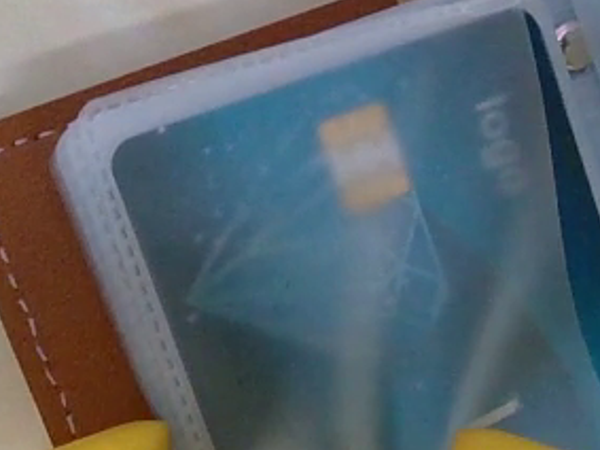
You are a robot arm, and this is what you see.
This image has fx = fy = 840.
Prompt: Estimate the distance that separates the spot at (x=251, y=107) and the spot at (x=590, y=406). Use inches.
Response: 2.2 inches

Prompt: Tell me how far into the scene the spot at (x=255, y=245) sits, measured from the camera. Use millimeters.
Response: 93 millimeters

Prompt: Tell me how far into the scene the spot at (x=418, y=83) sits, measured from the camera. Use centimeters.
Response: 9.7 centimeters

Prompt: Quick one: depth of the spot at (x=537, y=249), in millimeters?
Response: 101 millimeters

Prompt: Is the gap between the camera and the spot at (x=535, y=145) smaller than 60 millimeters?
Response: no

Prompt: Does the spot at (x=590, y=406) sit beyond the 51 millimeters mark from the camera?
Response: yes

